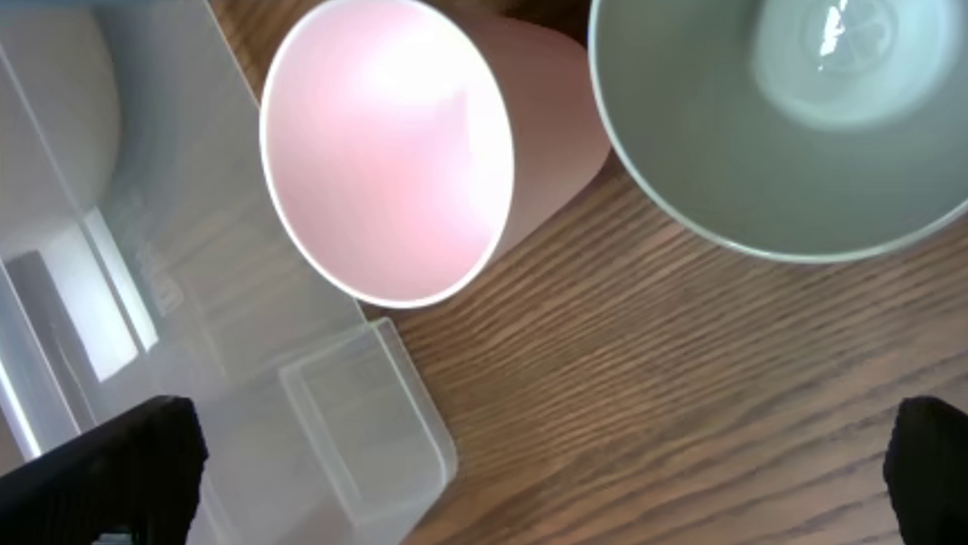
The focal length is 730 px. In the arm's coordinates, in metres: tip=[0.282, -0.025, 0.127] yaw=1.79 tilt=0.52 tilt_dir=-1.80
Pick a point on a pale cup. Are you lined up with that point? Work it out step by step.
Pale cup: pixel (832, 25)
Spot straight below the gripper: (751, 209)
Offset right in the picture ≈ 0.018 m
Offset up in the picture ≈ 0.053 m
Picture right, in the arm's axes = (cos(yaw), sin(yaw)) = (cos(1.79), sin(1.79)) = (-0.217, 0.976)
Picture up, in the arm's axes = (-sin(yaw), cos(yaw)) = (-0.976, -0.217)
Move = offset right · picture right + offset up · picture up = 0.018 · (-0.217, 0.976) + 0.053 · (-0.976, -0.217) = (-0.056, 0.006) m
Target = tip + move = (0.282, -0.025) + (-0.056, 0.006) = (0.226, -0.019) m
Length of the move = √((-0.056)² + 0.006²) = 0.056 m
Lined up (within 0.02 m)? 0.056 ≥ 0.02, so no
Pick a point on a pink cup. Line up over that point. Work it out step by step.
Pink cup: pixel (396, 146)
Spot straight below the gripper: (751, 209)
Offset right in the picture ≈ -0.092 m
Offset up in the picture ≈ 0.018 m
Picture right, in the arm's axes = (cos(yaw), sin(yaw)) = (cos(1.79), sin(1.79)) = (-0.217, 0.976)
Picture up, in the arm's axes = (-sin(yaw), cos(yaw)) = (-0.976, -0.217)
Move = offset right · picture right + offset up · picture up = -0.092 · (-0.217, 0.976) + 0.018 · (-0.976, -0.217) = (0.002, -0.094) m
Target = tip + move = (0.282, -0.025) + (0.002, -0.094) = (0.284, -0.119) m
Length of the move = √(0.002² + (-0.094)²) = 0.094 m
Lined up before moving (within 0.02 m)? 0.094 ≥ 0.02, so no
